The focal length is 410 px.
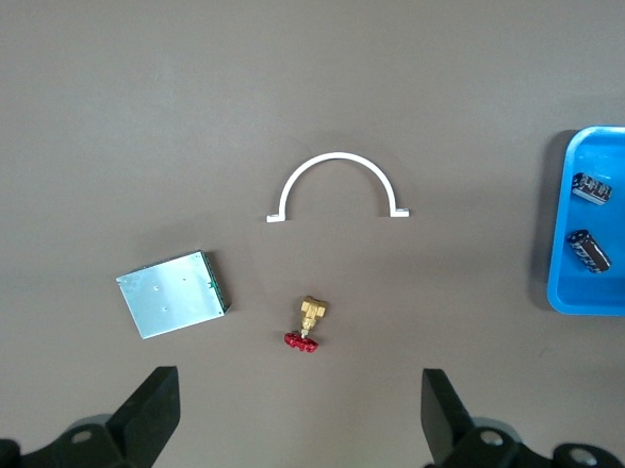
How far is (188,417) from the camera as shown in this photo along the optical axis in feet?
2.205

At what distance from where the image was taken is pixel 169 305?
0.599m

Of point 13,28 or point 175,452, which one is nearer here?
point 13,28

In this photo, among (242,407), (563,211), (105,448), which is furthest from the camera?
(242,407)

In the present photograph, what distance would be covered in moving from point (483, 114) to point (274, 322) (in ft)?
1.405

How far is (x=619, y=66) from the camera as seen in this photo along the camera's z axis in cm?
53.9

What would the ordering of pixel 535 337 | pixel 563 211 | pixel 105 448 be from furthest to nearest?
pixel 535 337 > pixel 563 211 > pixel 105 448

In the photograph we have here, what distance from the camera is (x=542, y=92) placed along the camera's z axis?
550 mm

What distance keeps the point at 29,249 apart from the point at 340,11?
56.9 centimetres

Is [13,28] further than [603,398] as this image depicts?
No

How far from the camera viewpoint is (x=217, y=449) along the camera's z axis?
68.1cm

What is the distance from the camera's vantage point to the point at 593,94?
21.54 inches

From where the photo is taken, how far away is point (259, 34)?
556 millimetres

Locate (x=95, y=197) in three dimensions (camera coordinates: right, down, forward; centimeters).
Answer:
(-31.7, -5.4, 61.0)

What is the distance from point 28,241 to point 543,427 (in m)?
0.852

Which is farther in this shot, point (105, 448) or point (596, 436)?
point (596, 436)

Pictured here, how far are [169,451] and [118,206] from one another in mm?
411

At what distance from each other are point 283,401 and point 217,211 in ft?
1.048

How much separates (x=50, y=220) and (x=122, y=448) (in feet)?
2.015

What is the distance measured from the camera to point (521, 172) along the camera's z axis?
0.572m

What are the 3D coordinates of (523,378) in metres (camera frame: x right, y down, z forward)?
(0.331, 0.226, 0.631)

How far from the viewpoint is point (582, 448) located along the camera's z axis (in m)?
0.095

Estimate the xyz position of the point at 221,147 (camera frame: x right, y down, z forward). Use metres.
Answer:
(-0.127, -0.123, 0.587)
